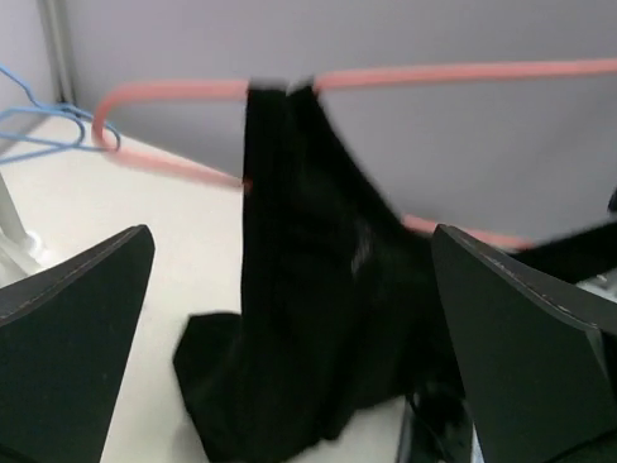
I need to move sideways to line up with the black fabric at (x=339, y=330), and the move is 3 centimeters right.
In the pointing direction, the distance still to close between the jaws and the black fabric at (x=339, y=330) is 4 centimeters.
